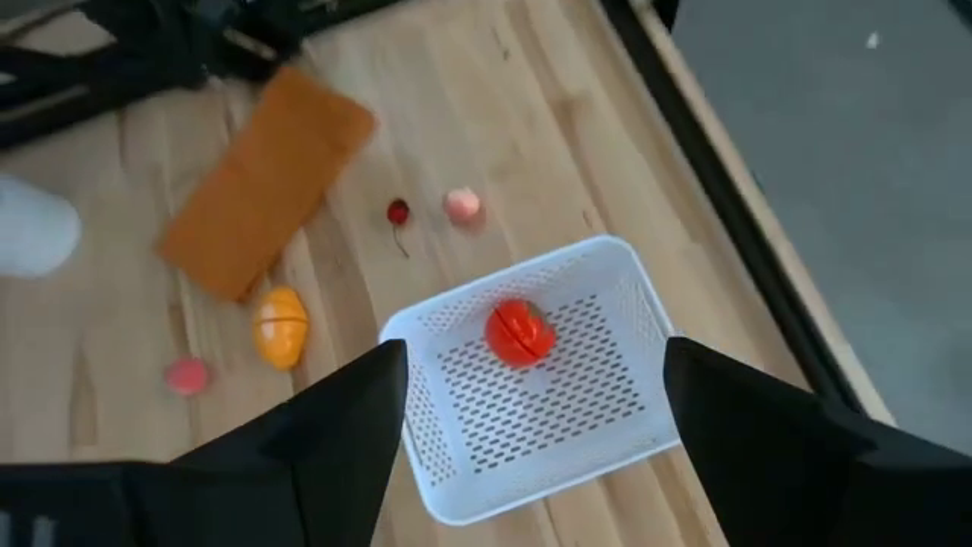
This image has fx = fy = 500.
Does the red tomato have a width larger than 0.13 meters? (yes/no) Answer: no
